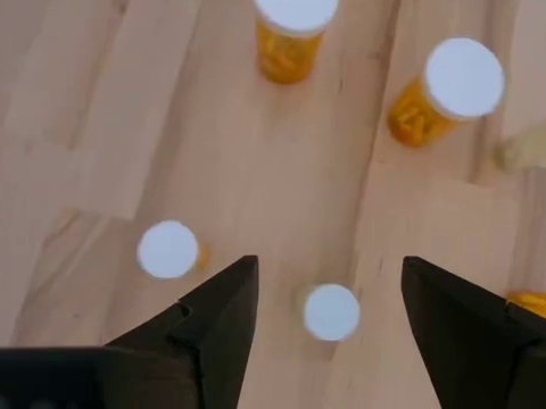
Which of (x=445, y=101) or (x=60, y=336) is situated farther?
(x=60, y=336)

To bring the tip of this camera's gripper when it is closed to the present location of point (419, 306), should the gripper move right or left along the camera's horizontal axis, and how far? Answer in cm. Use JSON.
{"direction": "right", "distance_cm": 1.8}

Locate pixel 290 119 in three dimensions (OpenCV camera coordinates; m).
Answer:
(0.013, -0.057, 0.251)

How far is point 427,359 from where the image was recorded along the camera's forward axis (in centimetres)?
8.8

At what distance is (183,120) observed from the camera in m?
0.246

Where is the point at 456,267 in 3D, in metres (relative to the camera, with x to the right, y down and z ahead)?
(0.125, 0.043, 0.241)

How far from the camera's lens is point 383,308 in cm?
23.4

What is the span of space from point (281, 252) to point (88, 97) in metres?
0.160

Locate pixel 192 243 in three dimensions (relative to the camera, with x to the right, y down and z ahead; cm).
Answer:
(-3.7, 1.8, 17.4)

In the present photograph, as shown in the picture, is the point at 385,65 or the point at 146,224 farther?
the point at 385,65

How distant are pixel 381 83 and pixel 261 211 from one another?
12.7 cm

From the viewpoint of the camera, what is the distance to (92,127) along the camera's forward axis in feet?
0.795

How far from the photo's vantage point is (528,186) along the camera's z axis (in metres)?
0.253

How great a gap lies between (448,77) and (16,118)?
259 mm

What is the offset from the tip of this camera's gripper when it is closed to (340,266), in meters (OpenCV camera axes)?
(0.025, 0.021, 0.129)

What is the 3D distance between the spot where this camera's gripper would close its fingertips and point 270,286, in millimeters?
130

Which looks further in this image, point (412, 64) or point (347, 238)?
point (412, 64)

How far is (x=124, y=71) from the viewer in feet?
0.819

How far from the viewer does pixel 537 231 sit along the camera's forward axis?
0.815 ft

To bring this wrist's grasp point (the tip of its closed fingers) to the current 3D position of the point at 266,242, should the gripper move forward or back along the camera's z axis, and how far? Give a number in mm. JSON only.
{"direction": "forward", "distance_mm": 129}

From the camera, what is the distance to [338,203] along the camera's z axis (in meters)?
0.243

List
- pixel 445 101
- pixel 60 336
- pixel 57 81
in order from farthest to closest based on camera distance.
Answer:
pixel 57 81 → pixel 60 336 → pixel 445 101

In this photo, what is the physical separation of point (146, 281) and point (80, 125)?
107 mm

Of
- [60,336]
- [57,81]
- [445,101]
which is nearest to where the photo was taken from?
[445,101]

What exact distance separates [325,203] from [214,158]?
7.9 cm

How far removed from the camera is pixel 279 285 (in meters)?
0.233

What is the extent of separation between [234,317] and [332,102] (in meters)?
0.206
